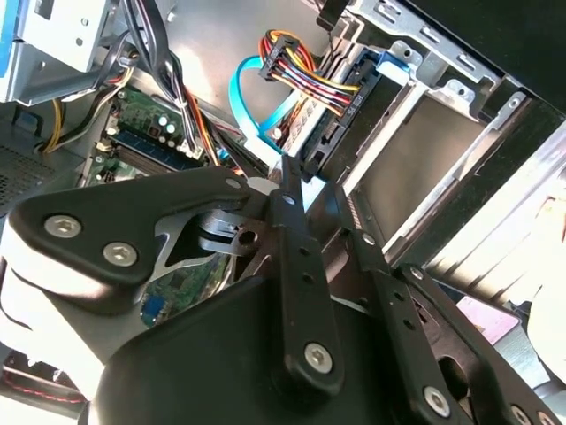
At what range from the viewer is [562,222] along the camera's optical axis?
350 millimetres

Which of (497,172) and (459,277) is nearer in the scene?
(497,172)

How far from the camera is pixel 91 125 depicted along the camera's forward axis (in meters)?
0.34

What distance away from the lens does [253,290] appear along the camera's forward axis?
3.21 inches

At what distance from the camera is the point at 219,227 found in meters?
0.11

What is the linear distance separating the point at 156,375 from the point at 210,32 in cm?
32.1

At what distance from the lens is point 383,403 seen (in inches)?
2.72

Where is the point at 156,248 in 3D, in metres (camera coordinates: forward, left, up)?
(0.075, 0.027, -0.008)

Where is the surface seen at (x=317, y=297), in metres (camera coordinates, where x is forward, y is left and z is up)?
(0.079, -0.008, -0.020)

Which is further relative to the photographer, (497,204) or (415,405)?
(497,204)

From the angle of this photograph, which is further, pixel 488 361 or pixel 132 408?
pixel 488 361

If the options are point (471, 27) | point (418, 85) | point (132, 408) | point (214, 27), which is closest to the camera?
point (132, 408)

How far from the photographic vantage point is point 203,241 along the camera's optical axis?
10.5 centimetres

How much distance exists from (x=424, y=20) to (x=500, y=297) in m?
0.41

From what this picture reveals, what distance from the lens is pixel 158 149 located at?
0.34 meters

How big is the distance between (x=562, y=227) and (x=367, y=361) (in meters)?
0.38

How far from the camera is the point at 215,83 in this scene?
333mm

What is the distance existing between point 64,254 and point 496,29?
0.18 m

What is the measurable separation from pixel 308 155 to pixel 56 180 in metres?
0.25

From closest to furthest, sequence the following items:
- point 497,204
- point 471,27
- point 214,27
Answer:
point 471,27
point 214,27
point 497,204

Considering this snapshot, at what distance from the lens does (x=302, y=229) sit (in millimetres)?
105

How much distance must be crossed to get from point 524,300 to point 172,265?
0.50 metres

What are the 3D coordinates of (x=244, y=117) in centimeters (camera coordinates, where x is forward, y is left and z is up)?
(15.6, 1.7, 4.2)
